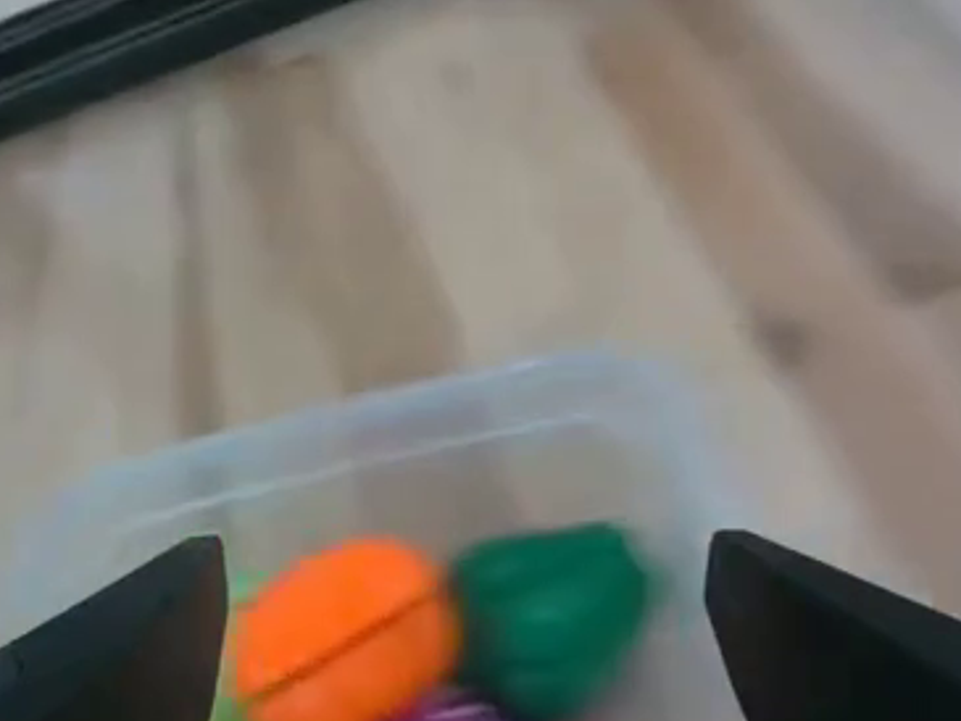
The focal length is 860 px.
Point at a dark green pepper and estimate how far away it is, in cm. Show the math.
Position in the image: (551, 585)
Opposite edges: (547, 533), (562, 717)
Span in the image = √((562 - 547)² + (717 - 533)²) = 185 px
Actual span ≈ 4.1 cm
Distance = focal length × actual span / span in the image = 860 × 4.1 / 185 = 19.1 cm
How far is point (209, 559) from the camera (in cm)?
9.9
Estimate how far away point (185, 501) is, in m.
0.295
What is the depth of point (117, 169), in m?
0.420
